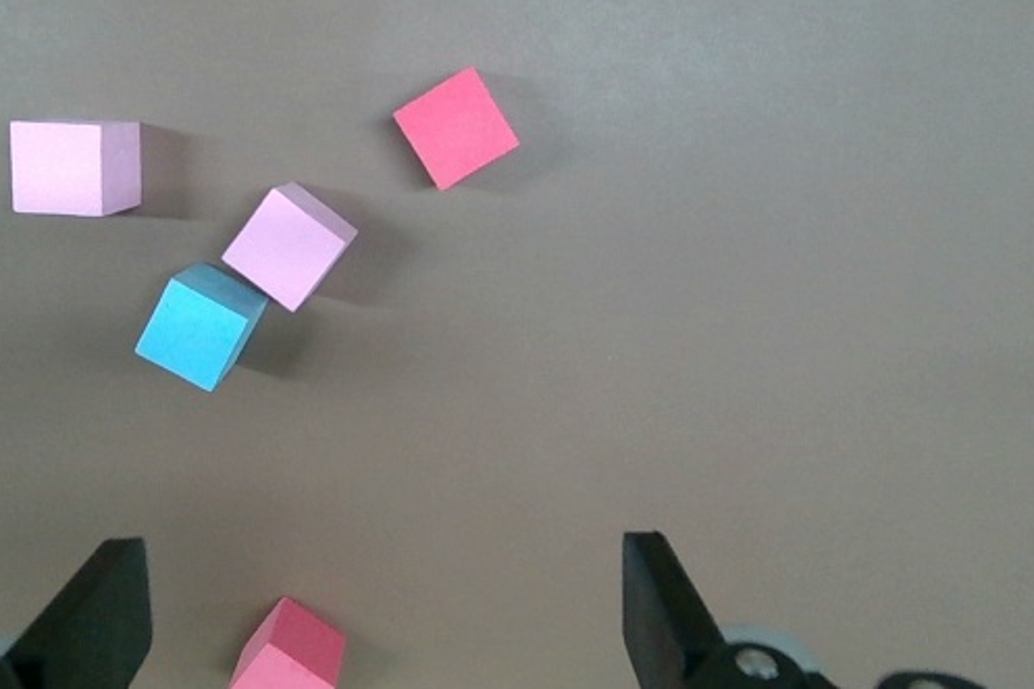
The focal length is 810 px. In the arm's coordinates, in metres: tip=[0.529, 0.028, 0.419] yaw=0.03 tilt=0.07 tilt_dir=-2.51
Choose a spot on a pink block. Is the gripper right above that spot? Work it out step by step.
Pink block: at (458, 132)
Going straight down, the gripper lands at: (455, 241)
Error right in the image ≈ 0.005 m
Error up in the image ≈ 0.079 m
Image right, in the arm's axes = (cos(yaw), sin(yaw)) = (cos(0.03), sin(0.03)) = (1.000, 0.030)
Image up, in the arm's axes = (-sin(yaw), cos(yaw)) = (-0.030, 1.000)
Move = error right * image right + error up * image up = 0.005 * (1.000, 0.030) + 0.079 * (-0.030, 1.000) = (0.003, 0.079) m
Target = tip + move = (0.529, 0.028) + (0.003, 0.079) = (0.532, 0.107) m
Length of the move = sqrt(0.003^2 + 0.079^2) = 0.079 m
Lined up (within 0.02 m)? 0.079 >= 0.02, so no
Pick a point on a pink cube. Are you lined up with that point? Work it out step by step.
Pink cube: at (73, 165)
Going straight down, the gripper lands at: (455, 241)
Error right in the image ≈ -0.245 m
Error up in the image ≈ 0.061 m
Image right, in the arm's axes = (cos(yaw), sin(yaw)) = (cos(0.03), sin(0.03)) = (1.000, 0.030)
Image up, in the arm's axes = (-sin(yaw), cos(yaw)) = (-0.030, 1.000)
Move = error right * image right + error up * image up = -0.245 * (1.000, 0.030) + 0.061 * (-0.030, 1.000) = (-0.247, 0.054) m
Target = tip + move = (0.529, 0.028) + (-0.247, 0.054) = (0.282, 0.082) m
Length of the move = sqrt((-0.247)^2 + 0.054^2) = 0.253 m
Lined up (within 0.02 m)? 0.253 >= 0.02, so no
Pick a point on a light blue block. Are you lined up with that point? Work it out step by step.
Light blue block: at (202, 319)
Going straight down, the gripper lands at: (455, 241)
Error right in the image ≈ -0.167 m
Error up in the image ≈ -0.042 m
Image right, in the arm's axes = (cos(yaw), sin(yaw)) = (cos(0.03), sin(0.03)) = (1.000, 0.030)
Image up, in the arm's axes = (-sin(yaw), cos(yaw)) = (-0.030, 1.000)
Move = error right * image right + error up * image up = -0.167 * (1.000, 0.030) + (-0.042) * (-0.030, 1.000) = (-0.166, -0.047) m
Target = tip + move = (0.529, 0.028) + (-0.166, -0.047) = (0.363, -0.019) m
Length of the move = sqrt((-0.166)^2 + (-0.047)^2) = 0.173 m
Lined up (within 0.02 m)? 0.173 >= 0.02, so no
